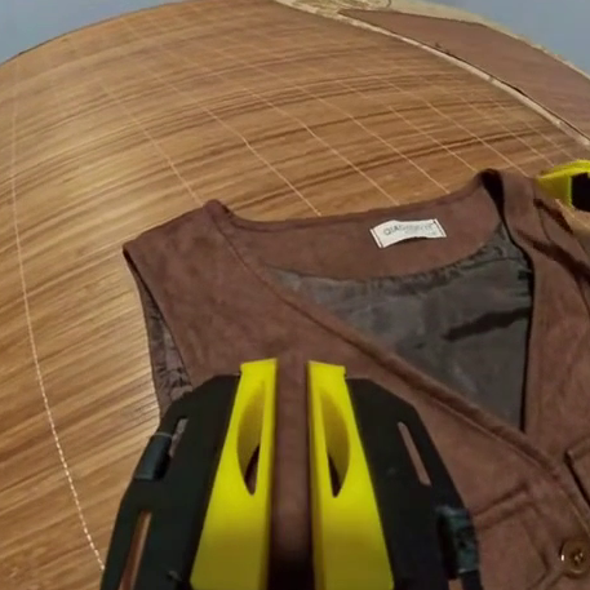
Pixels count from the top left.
In terms of distance to the camera, between the spot at [473, 292] and the spot at [555, 514] the larger belongs to the spot at [473, 292].
From the lens, the spot at [297, 118] is about 36.1 cm away.
Looking through the camera, the spot at [124, 80] is about 46.4 cm away.
The depth of the spot at [152, 310] is 20.3 cm.
The spot at [124, 80] lies at a distance from the spot at [555, 514] of about 66.3 cm.
The depth of the spot at [456, 360] is 18.9 cm.
The distance from the camera to the spot at [471, 287] comes out to 22.5 cm.
From the spot at [473, 292] to the spot at [456, 360] it is 5.7 cm.
